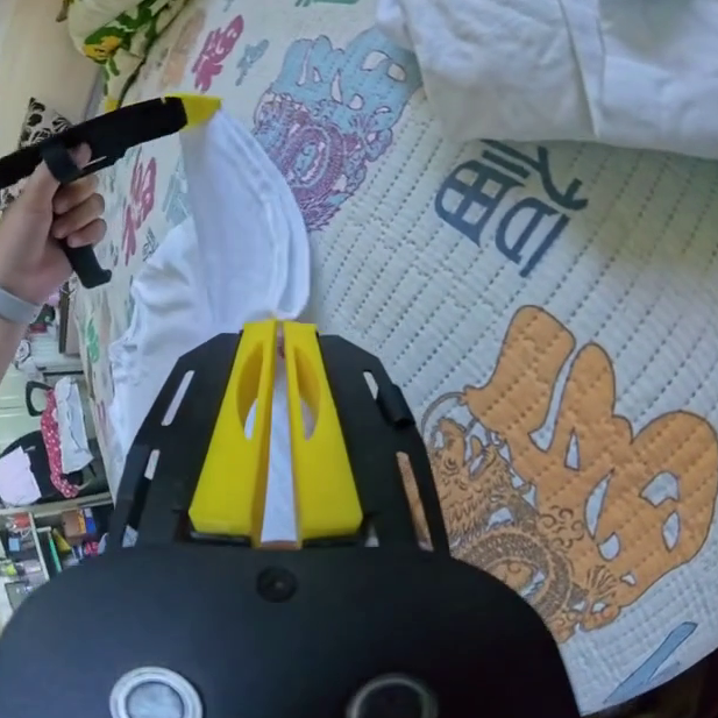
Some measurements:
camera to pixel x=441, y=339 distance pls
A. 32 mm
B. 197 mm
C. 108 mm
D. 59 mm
B
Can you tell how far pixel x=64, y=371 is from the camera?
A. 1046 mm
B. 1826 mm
B
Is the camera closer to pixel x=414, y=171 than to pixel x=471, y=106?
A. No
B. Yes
A
